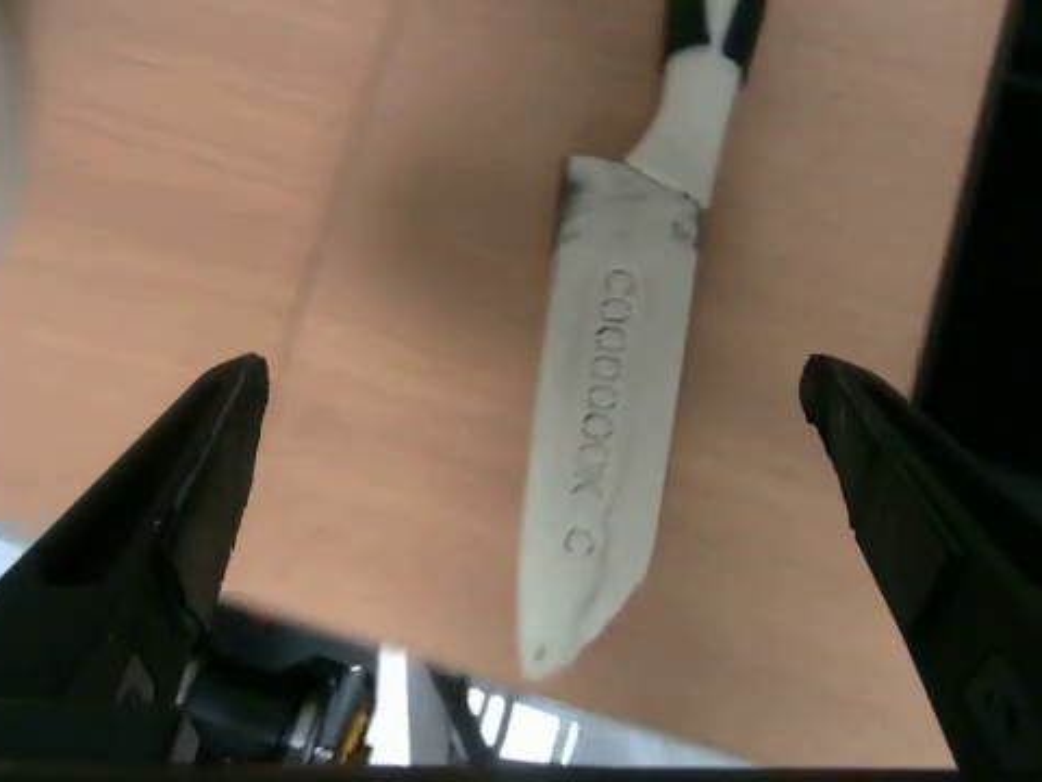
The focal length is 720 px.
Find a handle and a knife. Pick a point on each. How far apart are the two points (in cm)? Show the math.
Handle: at (680, 144), depth: about 23.8 cm
Knife: at (637, 198), depth: about 23.9 cm
Offset in the image plane: about 2.3 cm
Depth offset = 23.9 - 23.8 = 0.1 cm
Distance = sqrt(offset in the image plane^2 + depth offset^2) = sqrt(2.3^2 + 0.1^2) = 2.3 cm
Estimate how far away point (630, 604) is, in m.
0.23
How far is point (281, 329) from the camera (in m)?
0.25
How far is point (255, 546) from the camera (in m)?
0.24
